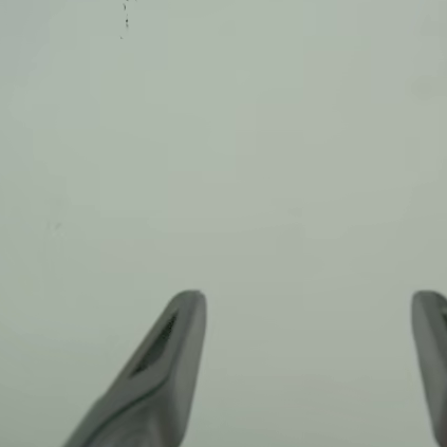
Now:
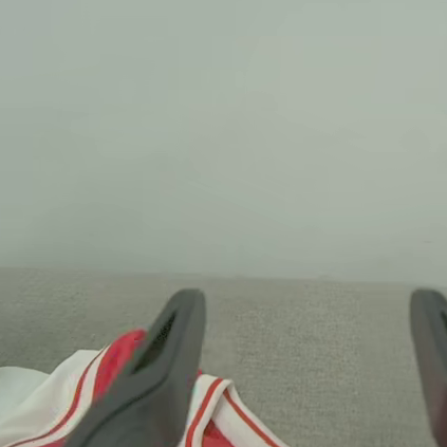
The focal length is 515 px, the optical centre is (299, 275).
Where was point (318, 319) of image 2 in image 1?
out of view
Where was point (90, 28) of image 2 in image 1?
[174, 280]
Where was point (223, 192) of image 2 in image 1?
[270, 426]
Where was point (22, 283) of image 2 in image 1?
out of view
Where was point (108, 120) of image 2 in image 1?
hidden
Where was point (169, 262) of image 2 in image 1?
out of view
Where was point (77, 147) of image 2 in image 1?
hidden
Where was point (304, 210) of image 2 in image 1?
out of view
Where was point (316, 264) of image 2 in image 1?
out of view
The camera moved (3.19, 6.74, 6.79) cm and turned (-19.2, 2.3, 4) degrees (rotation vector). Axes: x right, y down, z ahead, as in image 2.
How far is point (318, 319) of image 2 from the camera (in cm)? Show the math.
Same point in image 1: out of view, so can't triangulate
Depth: about 38.1 cm
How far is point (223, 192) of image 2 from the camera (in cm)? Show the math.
Same point in image 1: (270, 426)
Lens distortion: small
Without the rotation = (270, 426) rotated by (19.2, -2.3, -4) degrees = (255, 252)
Shift in y = 252 - 192 = 60 px
Pixels from centre = 252 - 275 = -23 px
Depth = (focal length * move down - pixels from centre * move ahead) / shift = (515 * 6.74 - (-23) * 6.79) / 60 = (3471.1 - (-156.17)) / 60 = 3627.27 / 60 = 60.5 cm
